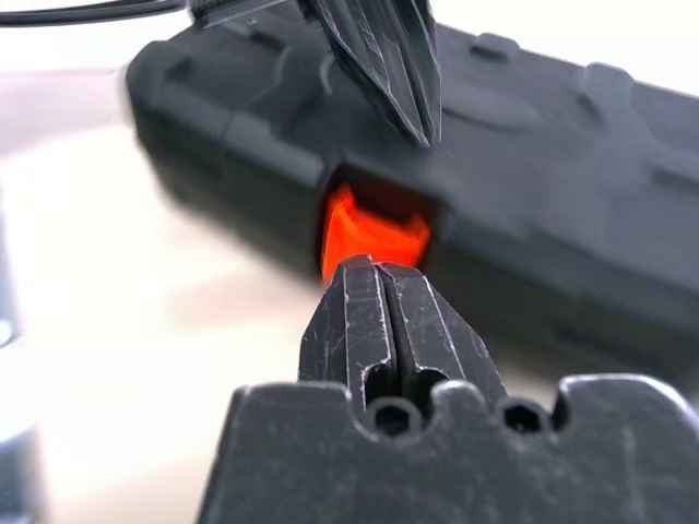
* **sensor-to-pixel x=169, y=424 distance:** 13.6 cm
* **pixel x=632, y=194 range from camera:** 13.2 cm
* **pixel x=111, y=170 vs pixel x=546, y=354 farther:** pixel x=111, y=170
* **range to pixel x=397, y=120:** 12.7 cm
